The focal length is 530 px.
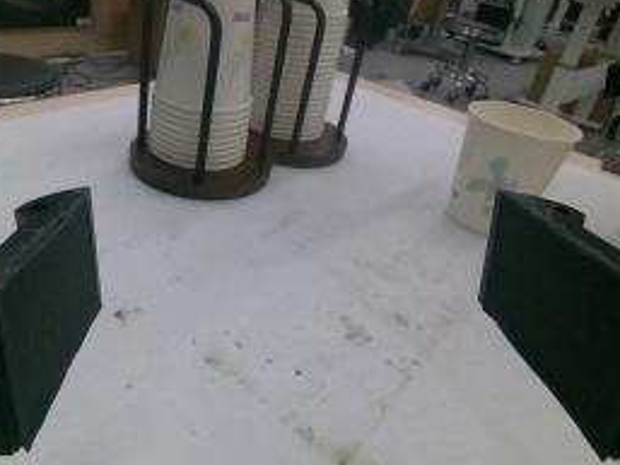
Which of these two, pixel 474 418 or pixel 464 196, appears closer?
pixel 474 418

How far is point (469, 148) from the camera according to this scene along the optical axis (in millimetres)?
378

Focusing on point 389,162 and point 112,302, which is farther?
point 389,162

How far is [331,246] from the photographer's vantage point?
336 mm

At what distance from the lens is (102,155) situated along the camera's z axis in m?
0.378

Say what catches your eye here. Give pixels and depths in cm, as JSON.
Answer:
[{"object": "single cup", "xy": [512, 167], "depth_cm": 36.1}]

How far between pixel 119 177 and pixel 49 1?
2.668 meters

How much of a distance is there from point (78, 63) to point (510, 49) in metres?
3.244

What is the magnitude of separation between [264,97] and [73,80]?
2.294m

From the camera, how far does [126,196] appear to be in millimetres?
337

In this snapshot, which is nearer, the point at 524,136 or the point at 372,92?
the point at 524,136

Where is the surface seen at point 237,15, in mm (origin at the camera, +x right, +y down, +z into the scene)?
(-45, -136, 320)

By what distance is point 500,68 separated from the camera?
4.120 metres

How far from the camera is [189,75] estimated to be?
32.8cm

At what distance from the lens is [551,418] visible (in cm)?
25.2

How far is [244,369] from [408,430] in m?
0.073

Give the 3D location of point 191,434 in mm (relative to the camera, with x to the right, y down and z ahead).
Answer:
(-45, 77, 198)

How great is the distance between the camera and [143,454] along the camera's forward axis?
186mm
